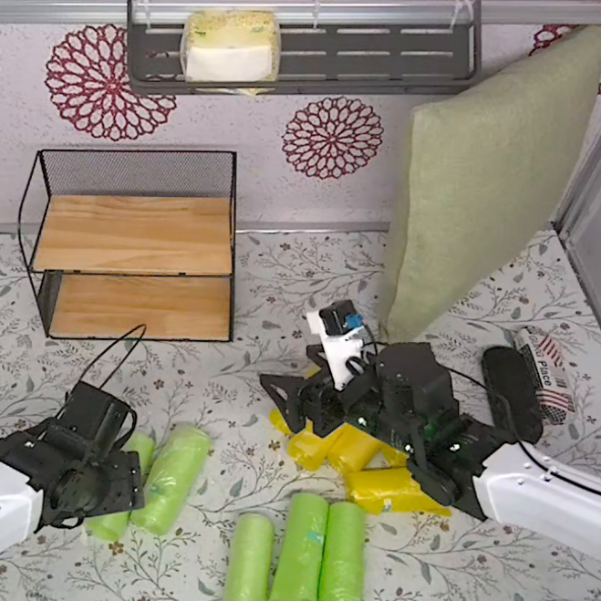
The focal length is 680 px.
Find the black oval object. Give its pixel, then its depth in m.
(517, 367), 1.024 m
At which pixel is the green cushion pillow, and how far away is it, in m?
(490, 158), 0.859 m
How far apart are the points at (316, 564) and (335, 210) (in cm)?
66.4
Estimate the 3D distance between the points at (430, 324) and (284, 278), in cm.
25.1
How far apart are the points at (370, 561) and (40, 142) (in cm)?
82.2
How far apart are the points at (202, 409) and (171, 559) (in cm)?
22.2
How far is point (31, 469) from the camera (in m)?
0.595
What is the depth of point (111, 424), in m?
0.699
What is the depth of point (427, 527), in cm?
89.1
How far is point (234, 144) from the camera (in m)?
1.156
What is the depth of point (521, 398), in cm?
99.5
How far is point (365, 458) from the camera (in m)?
0.911
